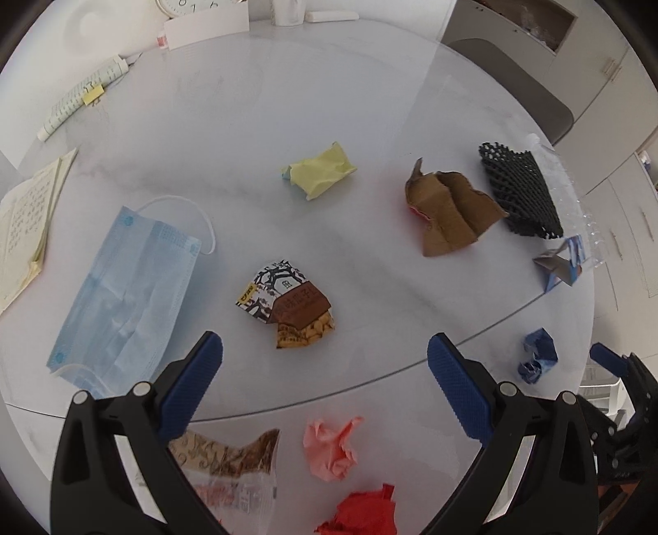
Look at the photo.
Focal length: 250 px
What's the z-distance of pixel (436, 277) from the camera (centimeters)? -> 20
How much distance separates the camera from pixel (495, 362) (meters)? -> 0.18
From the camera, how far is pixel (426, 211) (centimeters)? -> 20
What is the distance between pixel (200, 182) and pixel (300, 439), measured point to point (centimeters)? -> 23
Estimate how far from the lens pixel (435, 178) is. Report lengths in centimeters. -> 20
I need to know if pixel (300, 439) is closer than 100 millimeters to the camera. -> no
